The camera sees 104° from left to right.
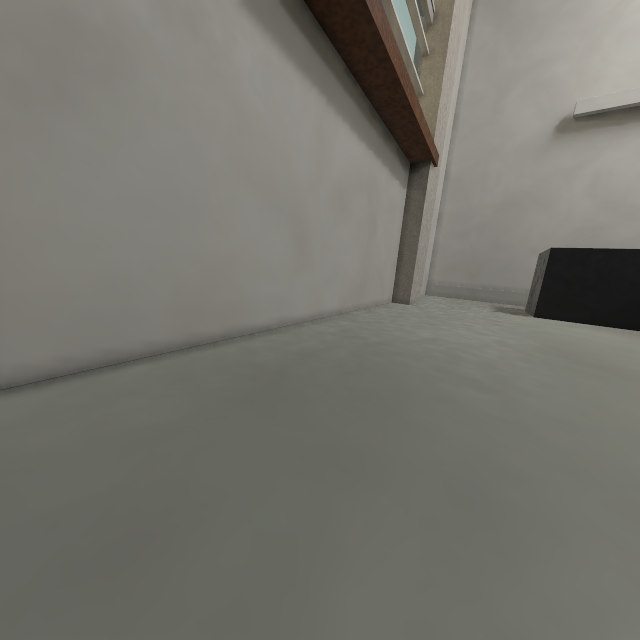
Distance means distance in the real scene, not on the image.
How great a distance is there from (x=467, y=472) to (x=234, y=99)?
82.6 centimetres

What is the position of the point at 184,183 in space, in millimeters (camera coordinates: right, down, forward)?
(-282, -284, 520)

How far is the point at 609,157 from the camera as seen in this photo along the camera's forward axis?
1.97 metres

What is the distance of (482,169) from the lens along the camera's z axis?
7.930 ft

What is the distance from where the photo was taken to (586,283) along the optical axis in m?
1.47

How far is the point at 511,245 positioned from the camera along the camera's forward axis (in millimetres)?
2370

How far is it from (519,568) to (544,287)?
1920mm

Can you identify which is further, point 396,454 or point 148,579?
point 396,454

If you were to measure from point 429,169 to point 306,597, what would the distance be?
1967mm

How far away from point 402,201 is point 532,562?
1802 millimetres

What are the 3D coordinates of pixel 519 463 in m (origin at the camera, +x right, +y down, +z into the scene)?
(0.237, 0.170, 0.297)

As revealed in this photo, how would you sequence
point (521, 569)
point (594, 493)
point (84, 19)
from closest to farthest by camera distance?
point (521, 569) < point (594, 493) < point (84, 19)

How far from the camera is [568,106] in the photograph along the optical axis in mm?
2055

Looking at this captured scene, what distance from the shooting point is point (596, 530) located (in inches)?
8.72

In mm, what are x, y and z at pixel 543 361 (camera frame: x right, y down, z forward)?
(627, 116, 701)

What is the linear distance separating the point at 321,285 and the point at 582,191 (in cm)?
258.5

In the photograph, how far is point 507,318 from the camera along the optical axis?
1487 millimetres

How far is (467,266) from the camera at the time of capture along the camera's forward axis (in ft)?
8.49

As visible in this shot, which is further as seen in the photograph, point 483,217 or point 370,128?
point 483,217

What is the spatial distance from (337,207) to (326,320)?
46.3cm

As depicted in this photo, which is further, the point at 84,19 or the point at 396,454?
the point at 84,19

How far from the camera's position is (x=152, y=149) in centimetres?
46.4

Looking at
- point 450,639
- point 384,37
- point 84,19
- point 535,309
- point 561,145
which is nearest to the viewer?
point 450,639
